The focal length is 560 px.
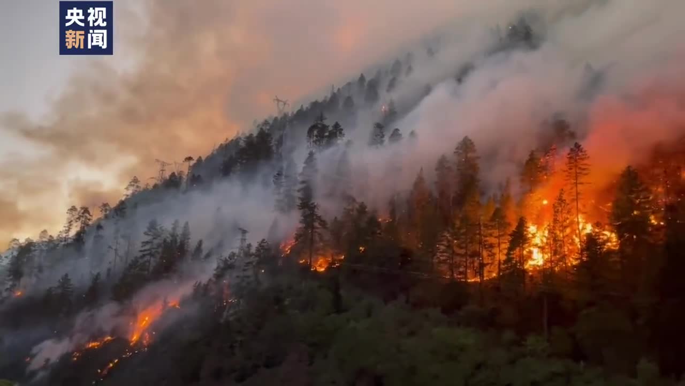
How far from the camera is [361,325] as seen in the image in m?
43.3

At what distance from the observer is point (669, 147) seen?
7169 cm

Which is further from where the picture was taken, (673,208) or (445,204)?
(445,204)

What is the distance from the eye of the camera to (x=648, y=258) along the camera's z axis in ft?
125

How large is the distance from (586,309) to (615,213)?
433 inches

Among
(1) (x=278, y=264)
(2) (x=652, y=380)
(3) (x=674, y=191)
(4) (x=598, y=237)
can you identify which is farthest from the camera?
(1) (x=278, y=264)

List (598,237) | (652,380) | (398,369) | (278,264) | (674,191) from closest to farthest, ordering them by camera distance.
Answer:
(652,380) → (398,369) → (598,237) → (674,191) → (278,264)

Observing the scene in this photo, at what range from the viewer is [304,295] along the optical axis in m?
54.6

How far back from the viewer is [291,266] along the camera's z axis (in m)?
64.0

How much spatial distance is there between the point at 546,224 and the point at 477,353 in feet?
94.0

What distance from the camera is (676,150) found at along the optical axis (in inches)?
2697

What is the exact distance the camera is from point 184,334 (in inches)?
2516

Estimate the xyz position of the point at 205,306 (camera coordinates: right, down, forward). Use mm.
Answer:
(-16783, 13838, 68375)

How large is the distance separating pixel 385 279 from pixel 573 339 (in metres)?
20.3

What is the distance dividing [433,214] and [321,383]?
1080 inches

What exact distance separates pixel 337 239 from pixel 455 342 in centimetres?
2791

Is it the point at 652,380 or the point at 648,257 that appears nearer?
the point at 652,380

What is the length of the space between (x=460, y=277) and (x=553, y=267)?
25.9 ft

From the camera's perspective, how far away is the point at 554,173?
66.9 meters

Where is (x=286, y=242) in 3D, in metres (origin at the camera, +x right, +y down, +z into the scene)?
(-7.91, 6.93, 79.12)

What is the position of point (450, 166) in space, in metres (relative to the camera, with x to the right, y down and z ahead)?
(14.27, -3.42, 73.62)

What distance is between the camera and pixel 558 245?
5147 centimetres

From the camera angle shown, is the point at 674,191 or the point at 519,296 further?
the point at 674,191
